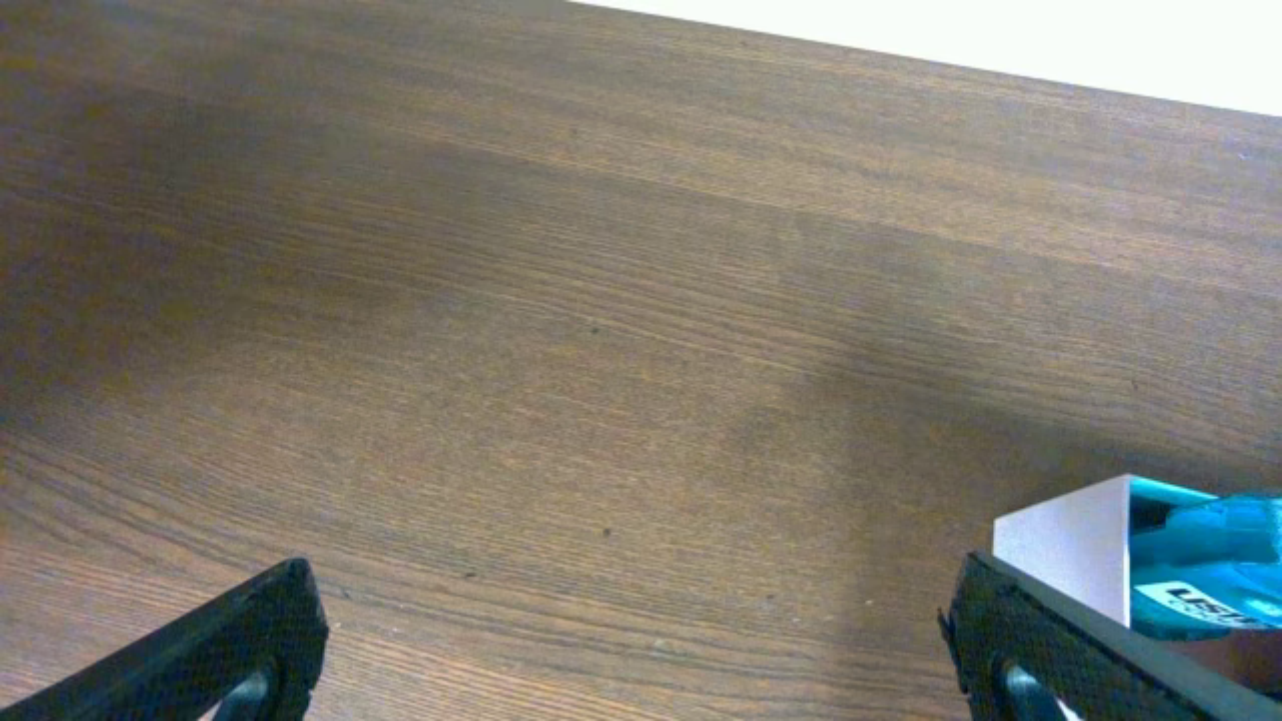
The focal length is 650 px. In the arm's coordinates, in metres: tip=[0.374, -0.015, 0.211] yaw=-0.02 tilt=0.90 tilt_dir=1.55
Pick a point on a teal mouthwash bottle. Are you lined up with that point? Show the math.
Teal mouthwash bottle: at (1208, 543)
Where the gripper would land if it went straight down: (638, 643)
Offset right in the image ≈ 0.181 m
Offset up in the image ≈ 0.028 m
Image right, in the arm's axes = (cos(yaw), sin(yaw)) = (cos(-0.02), sin(-0.02)) = (1.000, -0.020)
Image up, in the arm's axes = (-sin(yaw), cos(yaw)) = (0.020, 1.000)
Move = offset right × image right + offset up × image up = 0.181 × (1.000, -0.020) + 0.028 × (0.020, 1.000) = (0.182, 0.024) m
Goal = tip + move = (0.374, -0.015) + (0.182, 0.024) = (0.556, 0.009) m
Distance to move = √(0.182² + 0.024²) = 0.184 m
Lined up (within 0.02 m)? 0.184 ≥ 0.02, so no
